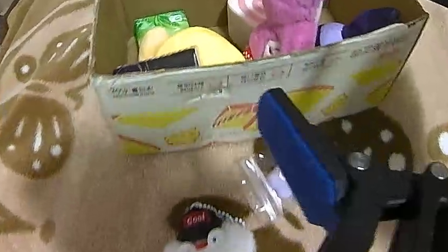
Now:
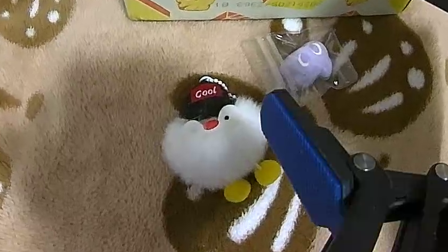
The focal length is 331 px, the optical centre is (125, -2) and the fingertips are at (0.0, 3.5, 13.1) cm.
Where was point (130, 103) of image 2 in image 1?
[132, 228]
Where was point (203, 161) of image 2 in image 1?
out of view
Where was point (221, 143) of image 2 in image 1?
out of view
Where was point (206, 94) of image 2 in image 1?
[196, 220]
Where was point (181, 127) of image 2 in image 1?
[177, 249]
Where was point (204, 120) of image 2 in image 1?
[196, 241]
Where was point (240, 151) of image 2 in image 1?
out of view
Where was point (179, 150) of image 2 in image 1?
out of view
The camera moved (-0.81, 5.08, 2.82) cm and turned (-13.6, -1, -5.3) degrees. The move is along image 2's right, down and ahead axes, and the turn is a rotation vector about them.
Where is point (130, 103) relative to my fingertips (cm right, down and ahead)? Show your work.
Same point in image 1: (132, 228)
Lens distortion: too large to triangulate
Depth by eye ≈ 21.6 cm
Right of the camera ≈ 0.3 cm
Down from the camera ≈ 7.1 cm
Offset = (right, down, depth) - fingertips = (0.3, 7.1, 21.6) - (0.0, 3.5, 13.1) = (0.3, 3.6, 8.5) cm
Would the fingertips close on that exact spot? no
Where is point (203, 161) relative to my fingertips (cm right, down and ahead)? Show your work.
Same point in image 1: out of view, so can't triangulate
Depth by eye ≈ 15.6 cm
Right of the camera ≈ 4.1 cm
Down from the camera ≈ 8.6 cm
Offset = (right, down, depth) - fingertips = (4.1, 8.6, 15.6) - (0.0, 3.5, 13.1) = (4.1, 5.1, 2.5) cm
Would the fingertips close on that exact spot? no
